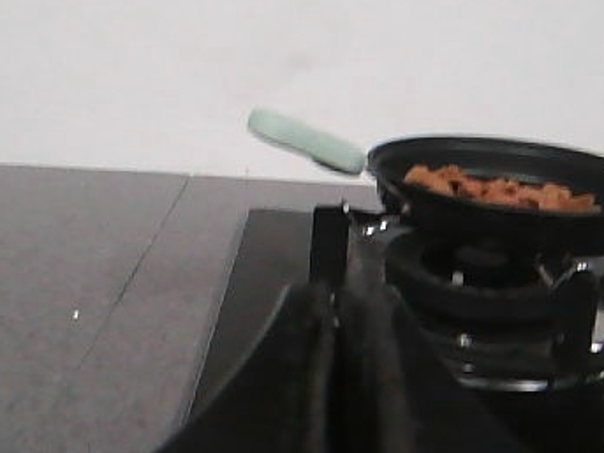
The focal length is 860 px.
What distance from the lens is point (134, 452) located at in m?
0.37

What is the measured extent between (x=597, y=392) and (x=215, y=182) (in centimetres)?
41.4

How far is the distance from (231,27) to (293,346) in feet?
2.15

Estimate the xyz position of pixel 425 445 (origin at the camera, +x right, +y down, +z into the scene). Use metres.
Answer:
(0.011, 0.019, 0.076)

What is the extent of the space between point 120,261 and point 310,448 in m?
0.50

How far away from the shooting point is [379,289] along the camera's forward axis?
0.12m

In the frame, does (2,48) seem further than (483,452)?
Yes

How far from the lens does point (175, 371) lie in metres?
0.44

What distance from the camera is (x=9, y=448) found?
375mm

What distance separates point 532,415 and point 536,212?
0.09 metres

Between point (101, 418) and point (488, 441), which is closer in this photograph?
point (488, 441)

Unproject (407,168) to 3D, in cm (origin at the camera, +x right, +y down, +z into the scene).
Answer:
(6.6, -3.6, 53.6)

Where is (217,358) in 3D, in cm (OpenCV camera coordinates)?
(-4.2, 6.6, 44.8)

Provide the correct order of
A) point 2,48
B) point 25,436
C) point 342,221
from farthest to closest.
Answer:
point 2,48
point 342,221
point 25,436

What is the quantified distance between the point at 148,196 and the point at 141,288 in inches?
7.47

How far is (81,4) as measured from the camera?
0.72m

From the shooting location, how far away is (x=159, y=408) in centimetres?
40.7

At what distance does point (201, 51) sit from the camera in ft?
2.41

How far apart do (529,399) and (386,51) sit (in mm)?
389

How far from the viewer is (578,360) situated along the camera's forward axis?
0.42 meters

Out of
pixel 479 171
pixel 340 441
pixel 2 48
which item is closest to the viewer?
pixel 340 441

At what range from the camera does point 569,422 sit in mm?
403

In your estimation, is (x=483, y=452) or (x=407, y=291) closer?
(x=483, y=452)
